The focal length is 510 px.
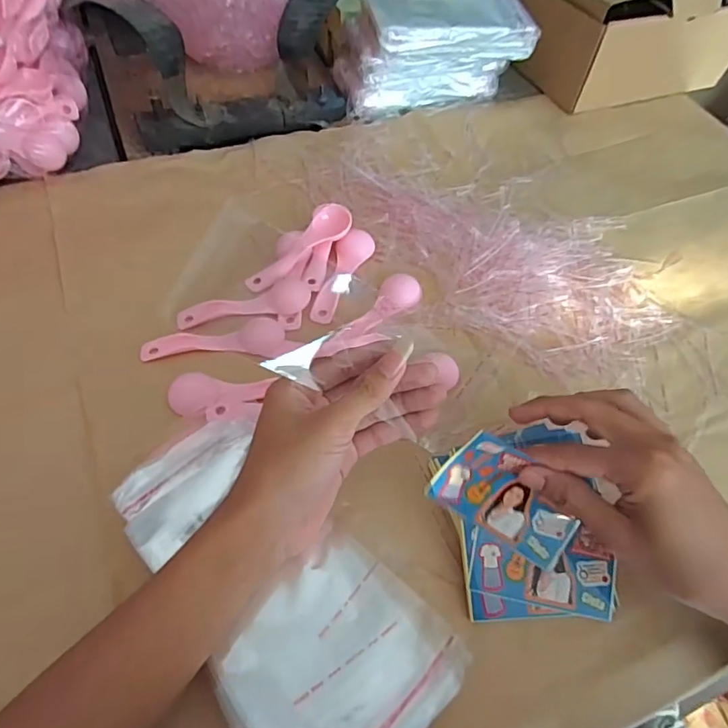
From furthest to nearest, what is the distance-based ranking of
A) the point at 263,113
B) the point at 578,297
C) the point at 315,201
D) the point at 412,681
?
the point at 263,113 → the point at 315,201 → the point at 578,297 → the point at 412,681

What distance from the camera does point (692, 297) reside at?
1.547ft

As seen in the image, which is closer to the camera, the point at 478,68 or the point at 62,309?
the point at 62,309

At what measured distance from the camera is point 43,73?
0.504 m

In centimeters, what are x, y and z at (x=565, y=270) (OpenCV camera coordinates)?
(18.5, -8.6, 47.2)

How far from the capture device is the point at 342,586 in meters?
0.285

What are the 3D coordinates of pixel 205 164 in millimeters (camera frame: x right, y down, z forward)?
(-174, -217, 561)

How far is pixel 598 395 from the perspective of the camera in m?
0.312

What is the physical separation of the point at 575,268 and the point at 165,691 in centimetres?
44.9

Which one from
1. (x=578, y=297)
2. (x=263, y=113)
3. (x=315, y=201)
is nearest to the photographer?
(x=578, y=297)

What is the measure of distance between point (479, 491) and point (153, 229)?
39.4 cm

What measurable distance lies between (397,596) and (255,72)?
659mm

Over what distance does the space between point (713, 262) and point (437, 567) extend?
41.0cm

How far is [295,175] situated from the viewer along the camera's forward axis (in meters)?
0.547

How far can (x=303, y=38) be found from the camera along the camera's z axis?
59.3cm

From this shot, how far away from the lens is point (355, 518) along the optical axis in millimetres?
350

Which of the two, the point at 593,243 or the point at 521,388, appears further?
the point at 593,243

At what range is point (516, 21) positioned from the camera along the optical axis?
0.586m

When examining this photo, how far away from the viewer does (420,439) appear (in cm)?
30.2

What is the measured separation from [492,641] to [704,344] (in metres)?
0.315

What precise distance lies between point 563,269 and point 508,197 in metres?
0.084

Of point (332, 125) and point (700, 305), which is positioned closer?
point (700, 305)

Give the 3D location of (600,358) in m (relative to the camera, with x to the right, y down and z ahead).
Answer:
(0.195, -0.004, 0.422)
